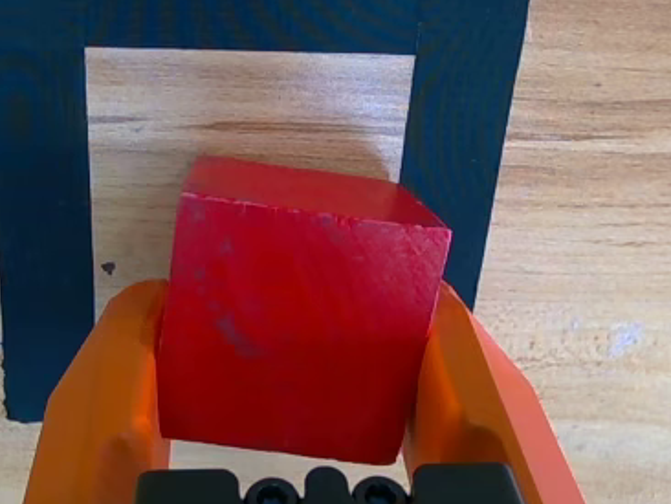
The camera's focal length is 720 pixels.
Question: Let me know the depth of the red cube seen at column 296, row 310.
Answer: 10.6 cm

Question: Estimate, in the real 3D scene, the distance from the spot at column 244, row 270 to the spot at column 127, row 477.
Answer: 3.3 cm

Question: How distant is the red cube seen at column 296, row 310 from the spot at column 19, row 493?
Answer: 10.1 cm

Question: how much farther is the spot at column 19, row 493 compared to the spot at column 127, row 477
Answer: 7.0 cm

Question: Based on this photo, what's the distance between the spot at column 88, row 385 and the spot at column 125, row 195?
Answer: 5.0 cm

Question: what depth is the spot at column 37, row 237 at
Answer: 14.1 cm

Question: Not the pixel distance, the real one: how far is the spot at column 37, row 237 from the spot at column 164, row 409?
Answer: 5.4 cm

